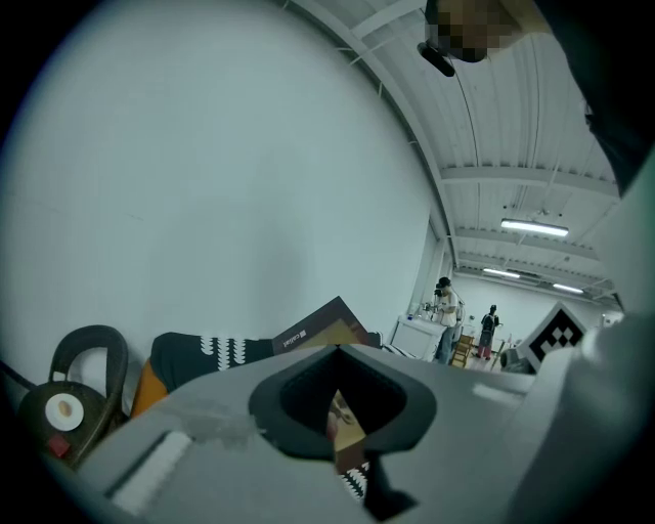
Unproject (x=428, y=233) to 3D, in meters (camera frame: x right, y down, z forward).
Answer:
(1.793, -0.671, 2.597)

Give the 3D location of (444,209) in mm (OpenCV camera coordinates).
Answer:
(1925, -1038, 2225)

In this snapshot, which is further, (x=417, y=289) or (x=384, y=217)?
(x=417, y=289)

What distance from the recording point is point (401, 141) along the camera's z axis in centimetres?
123.5

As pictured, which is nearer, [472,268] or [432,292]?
[432,292]

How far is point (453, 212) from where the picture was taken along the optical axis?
2425 mm

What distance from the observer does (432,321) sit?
1987 mm

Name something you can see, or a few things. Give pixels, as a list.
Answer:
- white ribbed ceiling [512, 123]

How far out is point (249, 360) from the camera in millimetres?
540

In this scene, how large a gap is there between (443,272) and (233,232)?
14.677 feet

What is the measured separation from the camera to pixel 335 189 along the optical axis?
0.790 m

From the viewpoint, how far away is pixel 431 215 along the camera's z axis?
237.8 cm

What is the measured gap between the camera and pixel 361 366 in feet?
0.267

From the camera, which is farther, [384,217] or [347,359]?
[384,217]

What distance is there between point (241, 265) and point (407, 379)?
24.61 inches

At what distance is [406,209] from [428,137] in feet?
3.233

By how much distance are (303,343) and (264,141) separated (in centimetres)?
74.7

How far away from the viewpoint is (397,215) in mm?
1302
